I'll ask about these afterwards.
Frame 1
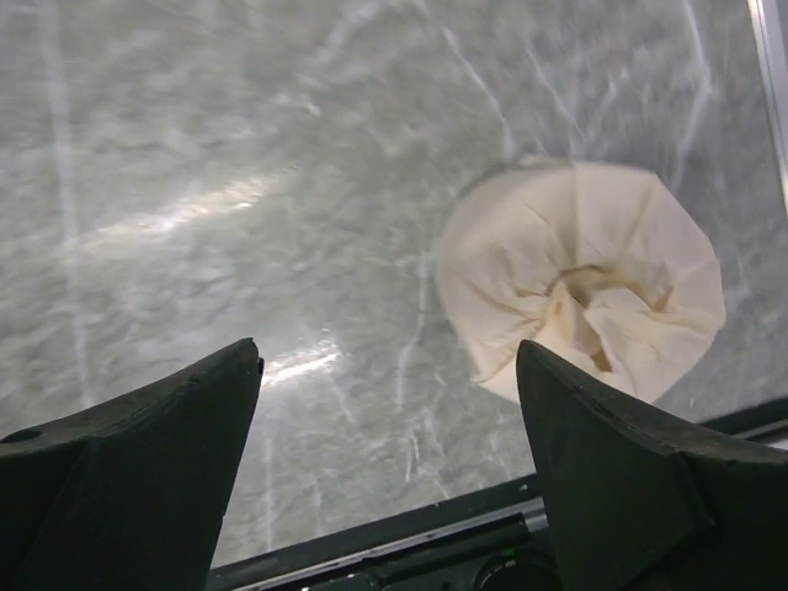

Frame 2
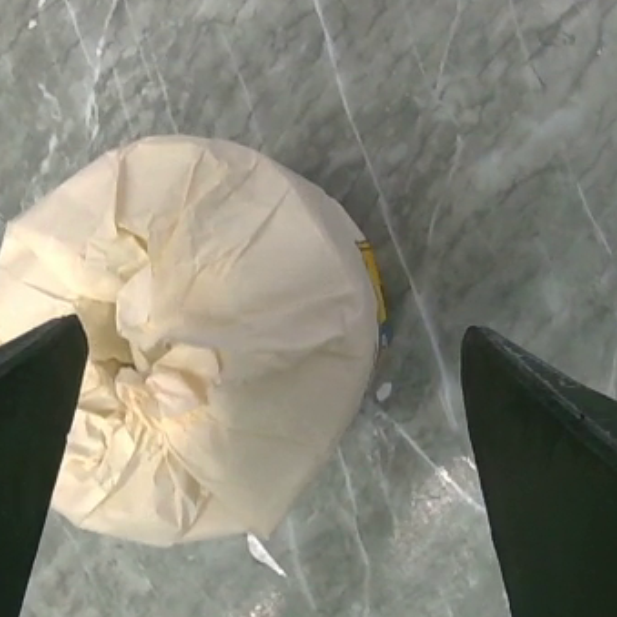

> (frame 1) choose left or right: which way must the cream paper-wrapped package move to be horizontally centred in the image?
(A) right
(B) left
B
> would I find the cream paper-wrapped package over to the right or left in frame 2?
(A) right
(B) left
B
